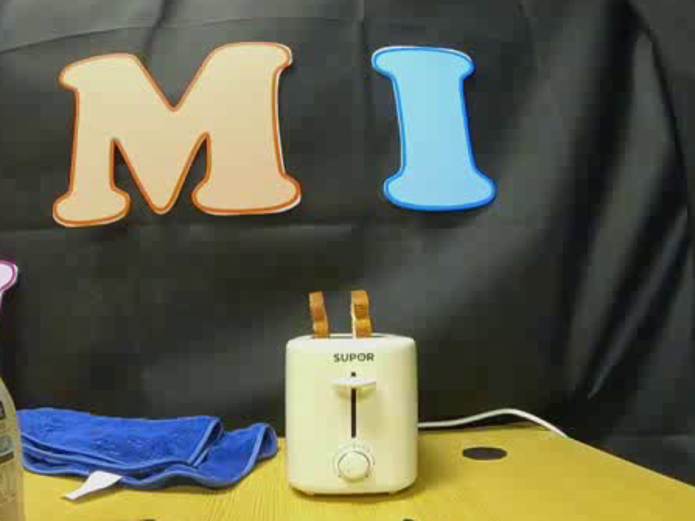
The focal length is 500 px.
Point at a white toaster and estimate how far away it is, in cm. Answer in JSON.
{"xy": [347, 375], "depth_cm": 45.7}
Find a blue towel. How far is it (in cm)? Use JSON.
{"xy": [78, 437], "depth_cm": 56.1}
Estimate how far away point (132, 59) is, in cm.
76.6
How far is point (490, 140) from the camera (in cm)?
76.1
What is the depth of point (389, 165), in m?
0.767
